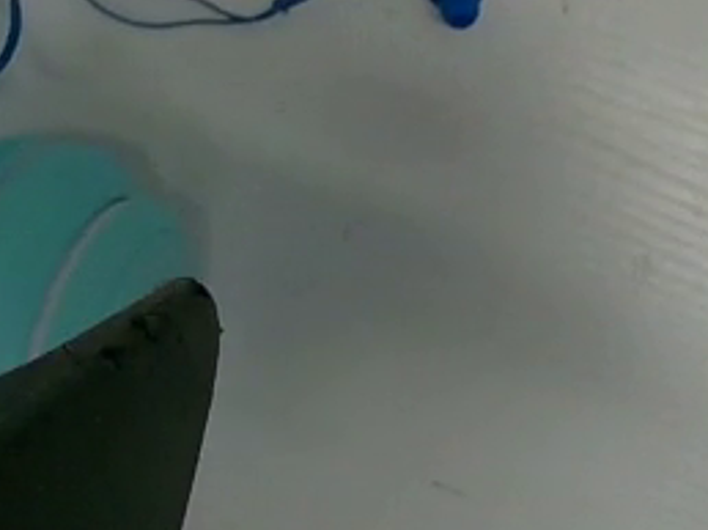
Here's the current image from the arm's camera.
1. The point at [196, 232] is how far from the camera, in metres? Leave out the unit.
0.331
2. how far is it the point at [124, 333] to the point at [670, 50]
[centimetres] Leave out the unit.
22.3
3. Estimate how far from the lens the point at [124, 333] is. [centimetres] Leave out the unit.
12.6
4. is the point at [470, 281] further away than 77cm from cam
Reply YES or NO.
NO
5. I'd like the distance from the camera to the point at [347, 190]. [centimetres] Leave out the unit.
32.3
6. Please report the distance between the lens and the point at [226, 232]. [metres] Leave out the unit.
0.330
